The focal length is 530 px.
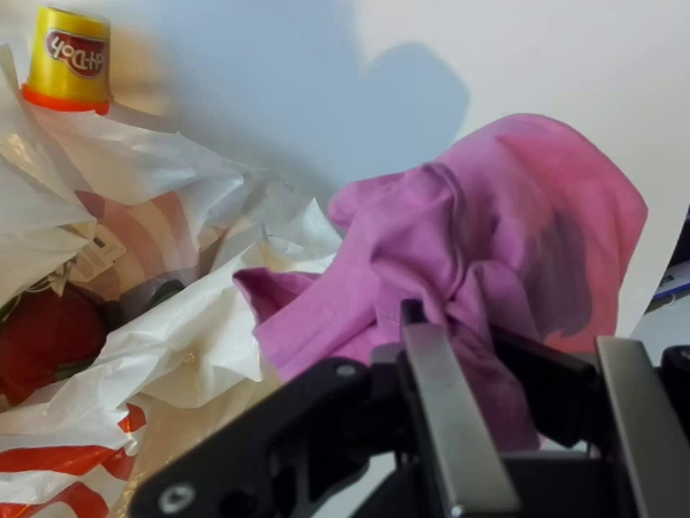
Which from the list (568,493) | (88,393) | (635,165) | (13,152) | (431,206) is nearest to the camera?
(568,493)

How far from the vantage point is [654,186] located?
51.0 centimetres

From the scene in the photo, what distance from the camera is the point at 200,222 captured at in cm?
41.6

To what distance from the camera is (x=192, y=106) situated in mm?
391

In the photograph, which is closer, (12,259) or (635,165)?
(12,259)

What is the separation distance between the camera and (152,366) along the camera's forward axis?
1.213 ft

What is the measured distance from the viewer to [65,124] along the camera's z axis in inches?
13.22

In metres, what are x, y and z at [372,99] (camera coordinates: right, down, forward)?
(0.022, -0.124, 0.411)

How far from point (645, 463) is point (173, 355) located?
0.361 meters

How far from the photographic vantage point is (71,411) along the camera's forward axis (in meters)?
0.378

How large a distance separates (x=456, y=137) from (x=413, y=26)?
3.81 inches

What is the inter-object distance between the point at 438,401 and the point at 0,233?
0.309m

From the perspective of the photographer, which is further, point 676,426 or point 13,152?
point 13,152

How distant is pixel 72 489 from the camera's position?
0.367 meters

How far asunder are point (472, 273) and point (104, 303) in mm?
383

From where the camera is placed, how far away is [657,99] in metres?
0.458

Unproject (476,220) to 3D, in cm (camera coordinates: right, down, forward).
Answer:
(3.8, -1.1, 15.4)

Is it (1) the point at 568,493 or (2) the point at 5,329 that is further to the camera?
(2) the point at 5,329

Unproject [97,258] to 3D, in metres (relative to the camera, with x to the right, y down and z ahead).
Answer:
(-0.199, 0.000, 0.426)

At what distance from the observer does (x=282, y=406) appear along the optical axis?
103 mm

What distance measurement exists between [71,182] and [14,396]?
0.171 metres

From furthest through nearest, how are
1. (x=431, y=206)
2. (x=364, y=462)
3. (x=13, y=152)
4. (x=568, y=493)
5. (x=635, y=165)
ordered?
1. (x=635, y=165)
2. (x=13, y=152)
3. (x=431, y=206)
4. (x=364, y=462)
5. (x=568, y=493)

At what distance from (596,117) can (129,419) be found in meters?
0.447
